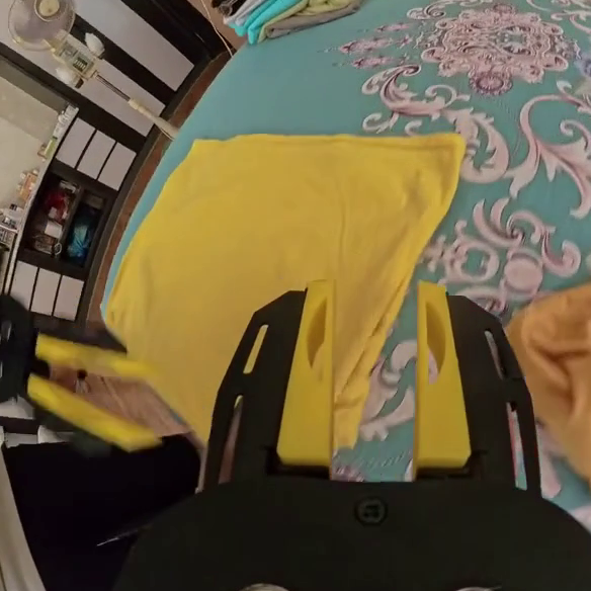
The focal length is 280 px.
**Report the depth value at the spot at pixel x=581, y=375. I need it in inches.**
~4.5 inches

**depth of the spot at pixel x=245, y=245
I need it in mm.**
~374 millimeters

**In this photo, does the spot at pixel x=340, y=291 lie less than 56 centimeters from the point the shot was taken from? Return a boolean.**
true

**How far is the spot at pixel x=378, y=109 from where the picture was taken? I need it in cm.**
~32.3 centimeters

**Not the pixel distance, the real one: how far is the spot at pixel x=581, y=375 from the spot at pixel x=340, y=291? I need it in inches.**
~8.6 inches

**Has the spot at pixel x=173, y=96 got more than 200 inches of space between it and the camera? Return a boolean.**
false

